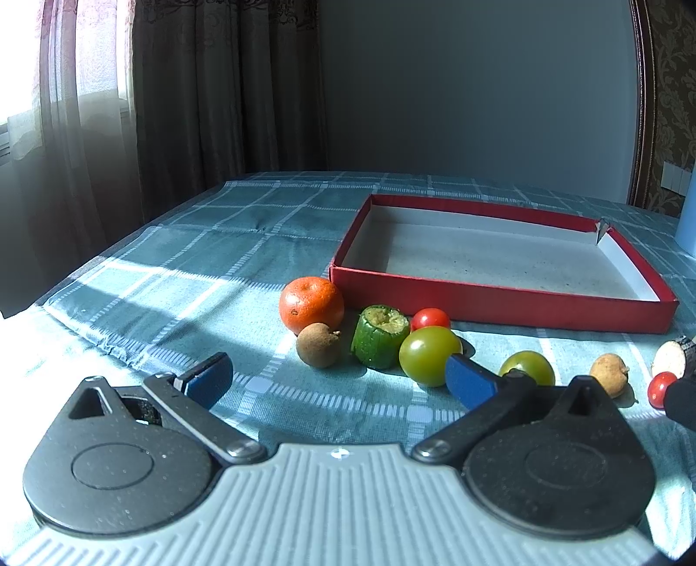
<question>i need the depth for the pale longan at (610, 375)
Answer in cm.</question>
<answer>13.8 cm</answer>
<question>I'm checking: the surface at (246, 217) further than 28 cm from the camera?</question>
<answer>yes</answer>
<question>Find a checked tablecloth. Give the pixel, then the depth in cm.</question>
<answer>(173, 278), 29.1 cm</answer>
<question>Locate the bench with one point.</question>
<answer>bench not visible</answer>
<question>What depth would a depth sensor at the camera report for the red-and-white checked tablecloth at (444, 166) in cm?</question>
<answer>no red-and-white checked tablecloth in this image</answer>
